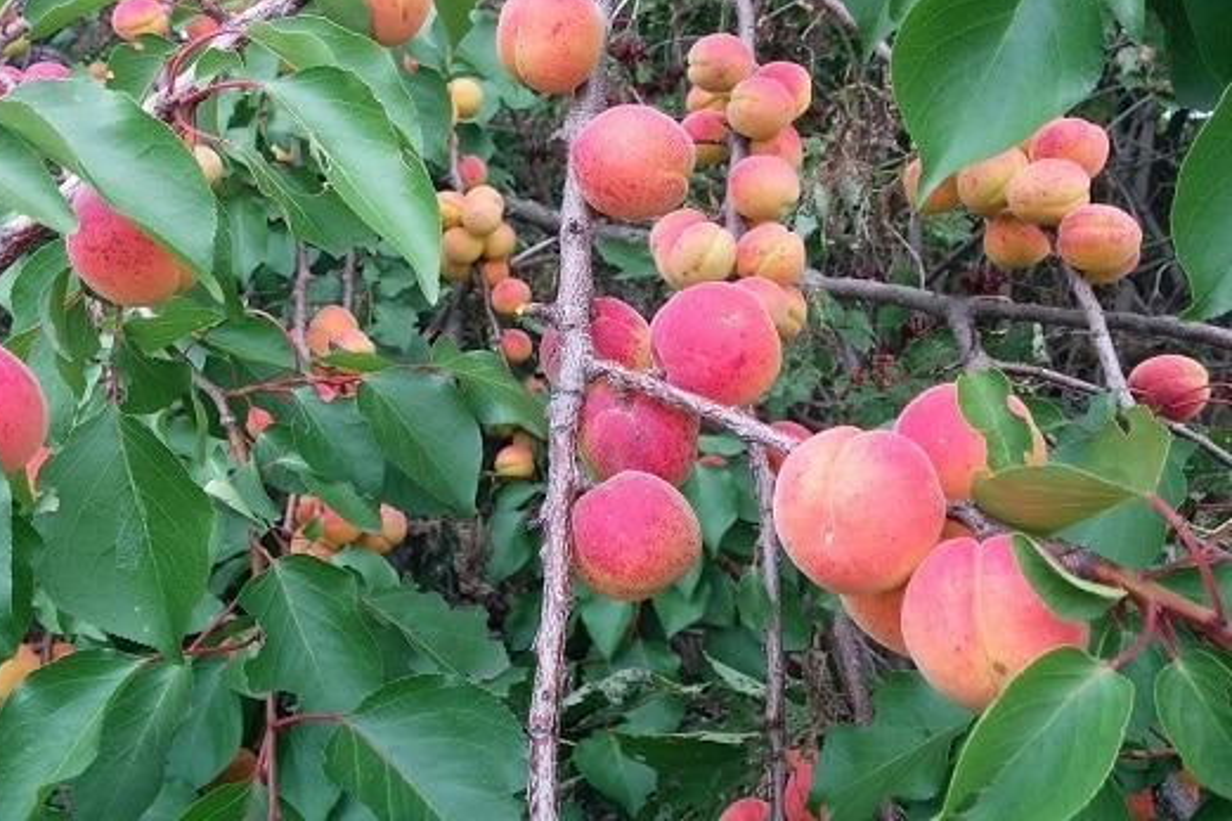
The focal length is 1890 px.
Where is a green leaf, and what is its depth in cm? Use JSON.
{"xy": [994, 50], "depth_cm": 51.3}
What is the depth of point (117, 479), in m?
0.563
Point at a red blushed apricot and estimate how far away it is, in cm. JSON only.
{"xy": [977, 621], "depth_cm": 46.5}
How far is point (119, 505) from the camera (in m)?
0.559
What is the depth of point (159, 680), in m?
0.675
